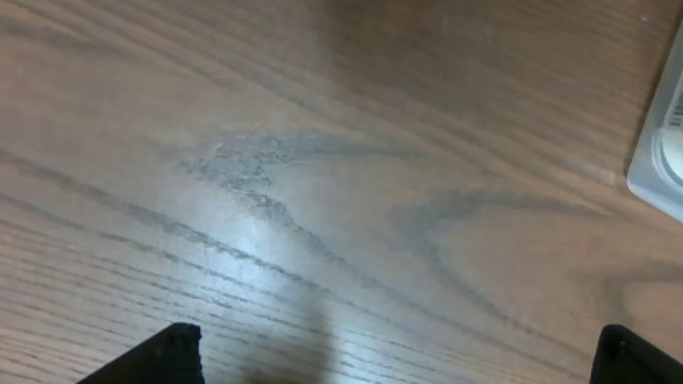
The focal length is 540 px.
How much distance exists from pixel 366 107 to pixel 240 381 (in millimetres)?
155

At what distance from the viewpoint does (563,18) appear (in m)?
0.245

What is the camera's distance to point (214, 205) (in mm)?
265

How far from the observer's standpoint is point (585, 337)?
28.2 centimetres

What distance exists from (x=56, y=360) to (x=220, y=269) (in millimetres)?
94

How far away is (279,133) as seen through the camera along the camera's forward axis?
25.8 cm

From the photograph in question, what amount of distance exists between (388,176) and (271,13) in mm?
93

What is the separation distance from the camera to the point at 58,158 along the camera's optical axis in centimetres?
26.0

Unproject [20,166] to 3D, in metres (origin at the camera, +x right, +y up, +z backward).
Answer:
(-0.148, 0.012, -0.261)

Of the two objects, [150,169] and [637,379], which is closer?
[637,379]

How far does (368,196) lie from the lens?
0.264 meters

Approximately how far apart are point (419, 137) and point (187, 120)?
4.30 inches

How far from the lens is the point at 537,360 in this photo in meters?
0.285

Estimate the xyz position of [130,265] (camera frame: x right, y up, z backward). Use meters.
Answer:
(-0.101, -0.035, -0.272)

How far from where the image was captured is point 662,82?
24.6 centimetres

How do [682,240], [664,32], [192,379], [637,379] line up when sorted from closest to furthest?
[637,379], [192,379], [664,32], [682,240]

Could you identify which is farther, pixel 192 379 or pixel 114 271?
pixel 114 271

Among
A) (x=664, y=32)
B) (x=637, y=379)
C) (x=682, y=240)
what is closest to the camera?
(x=637, y=379)

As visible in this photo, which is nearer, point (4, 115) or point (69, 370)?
point (4, 115)

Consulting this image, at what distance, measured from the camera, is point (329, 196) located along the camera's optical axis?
0.867ft

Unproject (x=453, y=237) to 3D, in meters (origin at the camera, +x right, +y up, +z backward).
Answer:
(0.057, -0.023, -0.269)

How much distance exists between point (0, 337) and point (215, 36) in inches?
7.16

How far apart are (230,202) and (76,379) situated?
122mm
